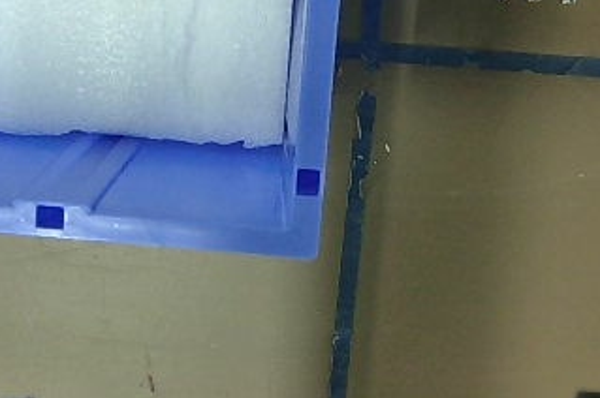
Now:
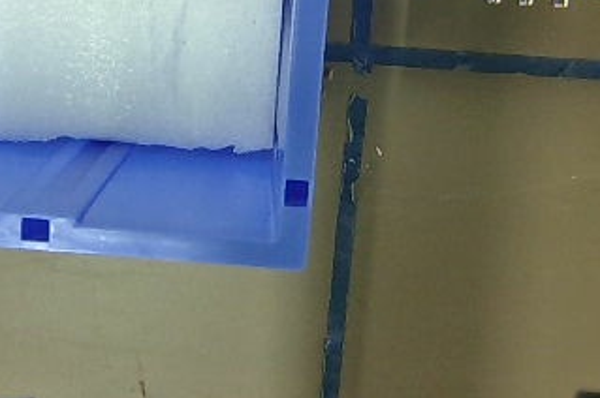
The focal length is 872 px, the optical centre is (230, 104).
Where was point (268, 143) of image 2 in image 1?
[277, 138]
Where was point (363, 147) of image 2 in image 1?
[372, 143]
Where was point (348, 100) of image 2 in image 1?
[357, 96]
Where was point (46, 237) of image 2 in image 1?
[60, 224]
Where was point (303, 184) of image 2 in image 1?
[315, 174]
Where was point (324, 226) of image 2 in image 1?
[333, 222]
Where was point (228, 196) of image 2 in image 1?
[239, 188]
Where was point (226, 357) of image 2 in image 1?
[234, 352]
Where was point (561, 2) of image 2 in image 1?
out of view
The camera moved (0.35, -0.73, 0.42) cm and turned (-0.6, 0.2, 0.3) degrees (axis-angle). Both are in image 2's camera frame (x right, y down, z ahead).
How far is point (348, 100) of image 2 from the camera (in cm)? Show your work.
In image 1: (357, 96)
Lens distortion: small
With the camera's turn undone = (357, 96) rotated by (0.6, -0.2, -0.3) degrees = (354, 86)
Parallax in y = 86 - 100 = -14 px
Pixels from centre = 86 - 104 = -18 px
Depth = (focal length · move down - pixels from centre · move ahead) / parallax = (872 · (-0.73) - (-18) · 0.42) / (-14) = (-636.56 - (-7.56)) / (-14) = -629 / (-14) = 44.9 cm
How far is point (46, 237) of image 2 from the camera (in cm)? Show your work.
In image 1: (60, 224)
Lens distortion: small
With the camera's turn undone = (60, 224) rotated by (0.6, -0.2, -0.3) degrees = (58, 216)
Parallax in y = 216 - 237 = -21 px
Pixels from centre = 216 - 104 = 112 px
Depth = (focal length · move down - pixels from centre · move ahead) / parallax = (872 · (-0.73) - 112 · 0.42) / (-21) = (-636.56 - 47.04) / (-21) = -683.6 / (-21) = 32.6 cm
